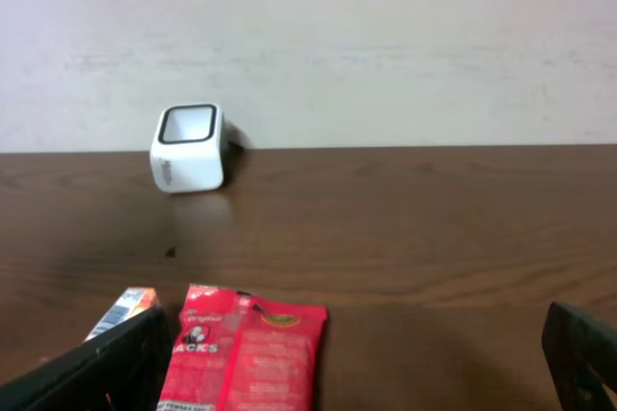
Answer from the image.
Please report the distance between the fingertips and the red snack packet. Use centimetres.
16.9

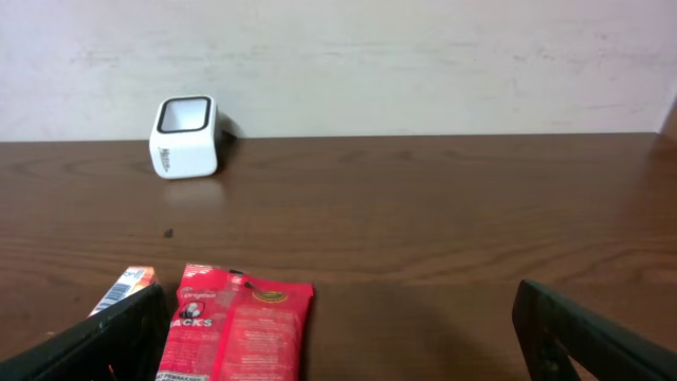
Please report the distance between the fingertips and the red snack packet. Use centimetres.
16.9

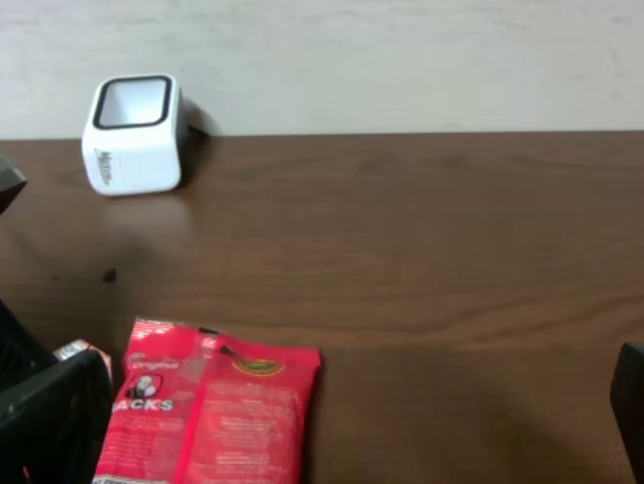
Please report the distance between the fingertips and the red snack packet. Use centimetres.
17.4

